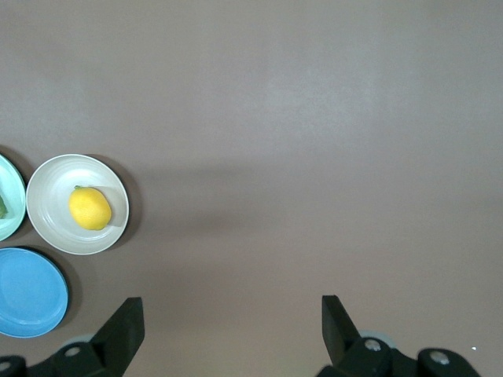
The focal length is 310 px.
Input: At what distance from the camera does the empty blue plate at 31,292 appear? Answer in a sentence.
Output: The distance between the lens and the empty blue plate at 31,292 is 24.7 inches.
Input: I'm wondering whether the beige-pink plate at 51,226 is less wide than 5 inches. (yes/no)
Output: No.
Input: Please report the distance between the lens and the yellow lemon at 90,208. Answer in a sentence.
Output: The camera depth at the yellow lemon at 90,208 is 21.3 inches.
